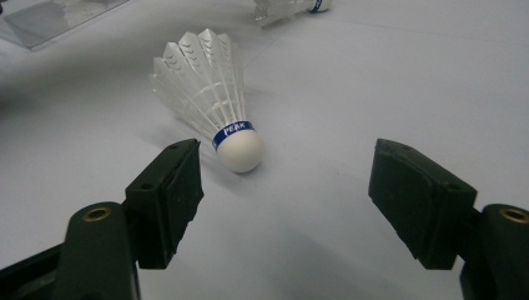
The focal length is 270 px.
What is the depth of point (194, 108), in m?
0.158
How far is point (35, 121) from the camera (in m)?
0.217
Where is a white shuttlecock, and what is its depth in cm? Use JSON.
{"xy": [197, 76], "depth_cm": 15.7}
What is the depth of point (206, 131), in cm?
15.6
